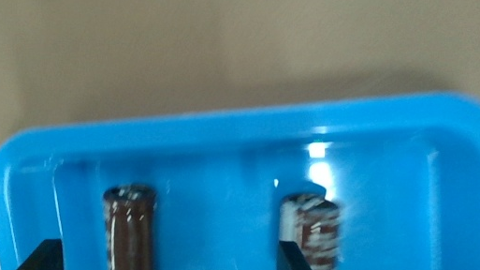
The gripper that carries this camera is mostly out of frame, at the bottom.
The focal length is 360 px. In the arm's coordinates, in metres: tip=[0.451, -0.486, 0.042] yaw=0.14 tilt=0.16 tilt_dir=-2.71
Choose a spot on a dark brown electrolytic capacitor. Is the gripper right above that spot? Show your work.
Dark brown electrolytic capacitor: at (131, 246)
Where the gripper would land: (187, 218)
Gap right in the image ≈ -0.026 m
Gap up in the image ≈ -0.005 m
Image right, in the arm's axes = (cos(yaw), sin(yaw)) = (cos(0.14), sin(0.14)) = (0.990, 0.140)
Image up, in the arm's axes = (-sin(yaw), cos(yaw)) = (-0.140, 0.990)
Move = gap right × image right + gap up × image up = -0.026 × (0.990, 0.140) + (-0.005) × (-0.140, 0.990) = (-0.025, -0.009) m
Goal = tip + move = (0.451, -0.486) + (-0.025, -0.009) = (0.426, -0.495) m
Distance to move = √((-0.025)² + (-0.009)²) = 0.027 m
Lined up (within 0.02 m)? 0.027 ≥ 0.02, so no
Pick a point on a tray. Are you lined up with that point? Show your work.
Tray: at (218, 138)
Where the gripper would land: (187, 218)
Gap right in the image ≈ 0.021 m
Gap up in the image ≈ 0.054 m
Image right, in the arm's axes = (cos(yaw), sin(yaw)) = (cos(0.14), sin(0.14)) = (0.990, 0.140)
Image up, in the arm's axes = (-sin(yaw), cos(yaw)) = (-0.140, 0.990)
Move = gap right × image right + gap up × image up = 0.021 × (0.990, 0.140) + 0.054 × (-0.140, 0.990) = (0.013, 0.056) m
Goal = tip + move = (0.451, -0.486) + (0.013, 0.056) = (0.464, -0.430) m
Distance to move = √(0.013² + 0.056²) = 0.057 m
Lined up (within 0.02 m)? 0.057 ≥ 0.02, so no
